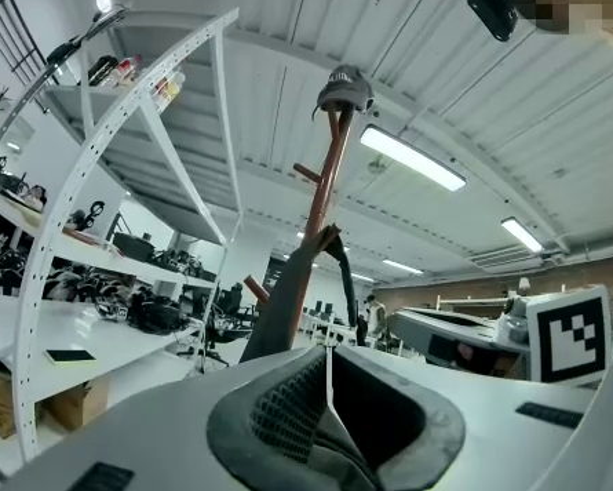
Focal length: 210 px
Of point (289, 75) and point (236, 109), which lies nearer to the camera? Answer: point (289, 75)
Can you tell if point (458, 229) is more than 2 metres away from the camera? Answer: yes
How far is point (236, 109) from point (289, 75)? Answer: 0.86 metres
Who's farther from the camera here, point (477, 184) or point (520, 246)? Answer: point (520, 246)
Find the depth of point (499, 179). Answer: 1.66 metres
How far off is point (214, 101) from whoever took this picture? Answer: 0.88 metres
